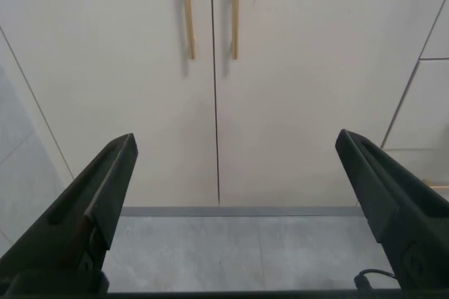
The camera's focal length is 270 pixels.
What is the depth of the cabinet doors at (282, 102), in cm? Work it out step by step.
Real span ≈ 39.0 cm
Edges: (218, 102), (397, 102)
Apparent span = 397 - 218 = 179 px
Distance = focal length · real span / apparent span = 270 · 39.0 / 179 = 58.8 cm
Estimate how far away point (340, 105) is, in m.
0.589
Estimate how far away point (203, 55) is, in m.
0.527
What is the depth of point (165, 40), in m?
0.511
